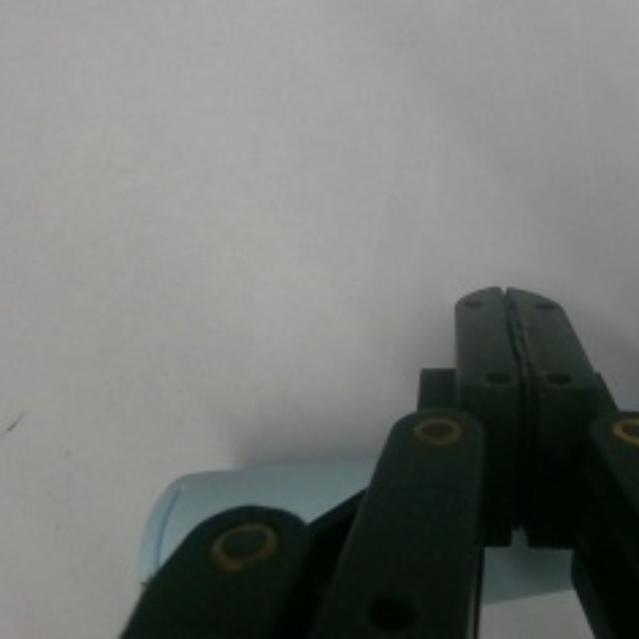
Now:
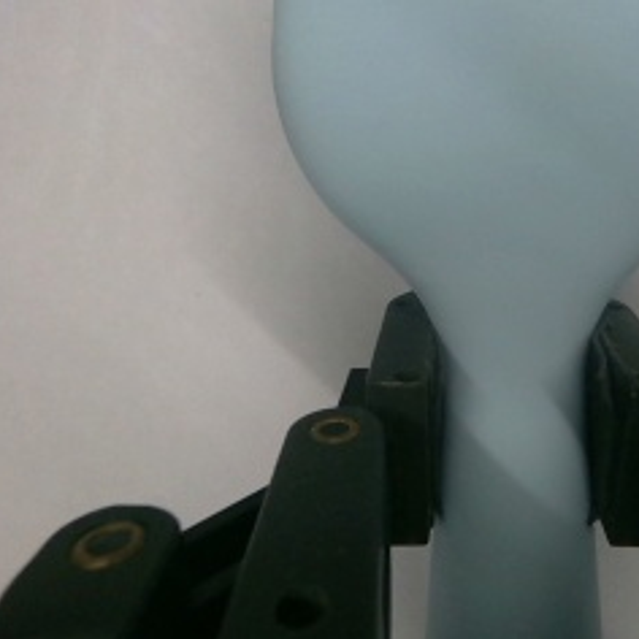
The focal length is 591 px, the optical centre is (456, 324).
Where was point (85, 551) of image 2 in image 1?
on the gripper
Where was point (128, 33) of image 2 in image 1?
[451, 166]
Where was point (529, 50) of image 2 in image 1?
out of view
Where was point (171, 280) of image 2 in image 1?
hidden
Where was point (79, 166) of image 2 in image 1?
[391, 325]
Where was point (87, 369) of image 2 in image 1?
hidden
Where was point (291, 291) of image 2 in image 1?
hidden
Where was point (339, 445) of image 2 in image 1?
on the gripper
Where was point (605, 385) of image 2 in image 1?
on the gripper
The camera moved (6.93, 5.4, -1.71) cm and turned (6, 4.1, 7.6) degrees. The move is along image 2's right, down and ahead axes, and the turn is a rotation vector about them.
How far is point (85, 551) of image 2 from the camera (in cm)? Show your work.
Same point in image 1: it moves with the camera, so can't triangulate
Estimated depth ~ 5.7 cm
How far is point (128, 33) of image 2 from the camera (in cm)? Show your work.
Same point in image 1: (451, 166)
Lens distortion: small
With the camera's turn undone = (451, 166) rotated by (-6, -4.1, -7.6) degrees = (393, 235)
Parallax in x = 393 - 128 = 265 px
Pixels from centre = 393 - 456 = -63 px
Depth = (focal length * move right - pixels from centre * move ahead) / parallax = (591 * 6.93 - (-63) * (-1.71)) / 265 = (4095.63 - 107.73) / 265 = 3987.9 / 265 = 15.0 cm
